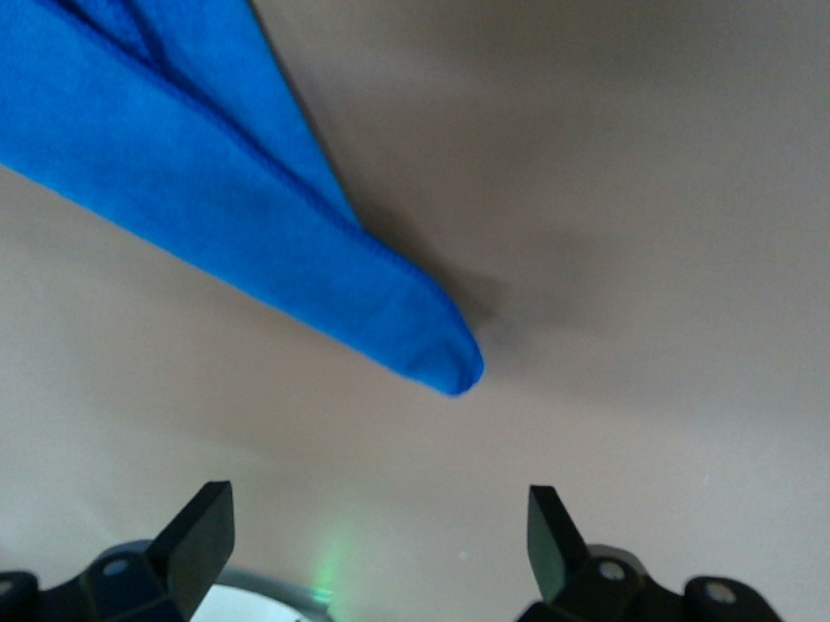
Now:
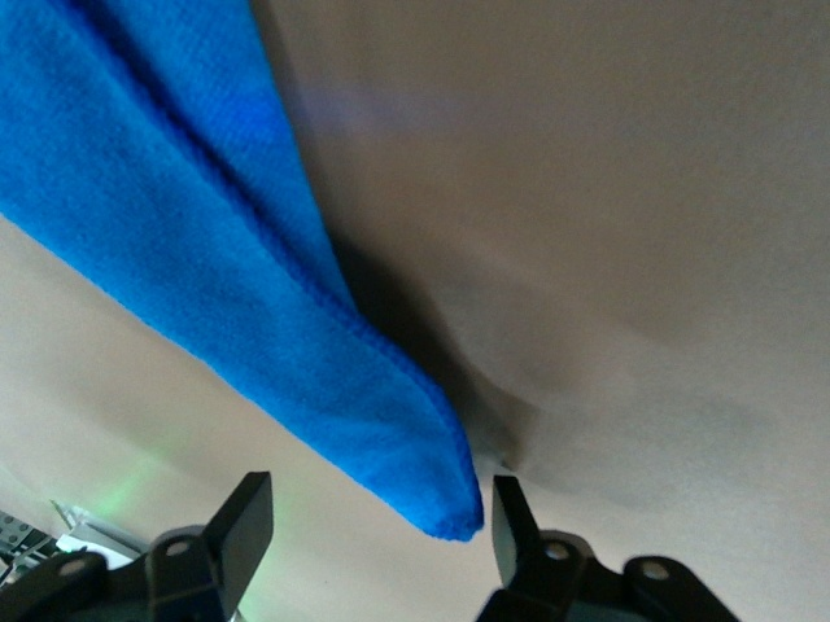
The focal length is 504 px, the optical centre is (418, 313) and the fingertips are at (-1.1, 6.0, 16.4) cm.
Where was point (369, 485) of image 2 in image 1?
[408, 373]
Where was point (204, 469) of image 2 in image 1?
[284, 445]
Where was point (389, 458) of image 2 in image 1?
[417, 347]
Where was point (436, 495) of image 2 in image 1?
[451, 361]
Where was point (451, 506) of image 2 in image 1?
[462, 363]
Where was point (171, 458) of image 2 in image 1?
[257, 445]
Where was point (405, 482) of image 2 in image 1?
[430, 362]
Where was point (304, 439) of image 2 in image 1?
[360, 348]
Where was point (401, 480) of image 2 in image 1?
[427, 361]
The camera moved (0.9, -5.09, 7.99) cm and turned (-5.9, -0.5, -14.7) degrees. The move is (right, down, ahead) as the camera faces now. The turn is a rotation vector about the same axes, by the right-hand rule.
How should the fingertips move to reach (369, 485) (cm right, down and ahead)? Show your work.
Same point in image 1: (408, 373)
Lens distortion: small
Without the rotation = (408, 373) rotated by (5.9, 0.5, 14.7) degrees = (404, 317)
Shift in y = 317 - 485 = -168 px
Pixels from centre = 317 - 313 = 4 px
Depth = (focal length * move down - pixels from centre * move ahead) / shift = (504 * (-5.09) - 4 * 7.99) / (-168) = (-2565.36 - 31.96) / (-168) = -2597.32 / (-168) = 15.5 cm
Right of the camera = (x - centre x) * depth / focal length = (369 - 418) * 15.5 / 504 = -1.5 cm
Down from the camera = (y - centre y) * depth / focal length = (485 - 313) * 15.5 / 504 = 5.3 cm
From the fingertips = (right, down, depth) - fingertips = (-1.5, 5.3, 15.5) - (-1.1, 6.0, 16.4) = (-0.4, -0.7, -0.9) cm
Between the fingers? yes
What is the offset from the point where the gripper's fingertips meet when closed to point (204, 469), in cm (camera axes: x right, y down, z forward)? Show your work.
Same point in image 1: (284, 445)
Lens distortion: small
Without the rotation = (284, 445) rotated by (5.9, 0.5, 14.7) degrees = (269, 354)
Shift in y = 354 - 469 = -115 px
Pixels from centre = 354 - 313 = 41 px
Depth = (focal length * move down - pixels from centre * move ahead) / shift = (504 * (-5.09) - 41 * 7.99) / (-115) = (-2565.36 - 327.59) / (-115) = -2892.95 / (-115) = 25.2 cm
Right of the camera = (x - centre x) * depth / focal length = (204 - 418) * 25.2 / 504 = -10.7 cm
Down from the camera = (y - centre y) * depth / focal length = (469 - 313) * 25.2 / 504 = 7.8 cm
From the fingertips = (right, down, depth) - fingertips = (-10.7, 7.8, 25.2) - (-1.1, 6.0, 16.4) = (-9.6, 1.8, 8.8) cm
Between the fingers? no
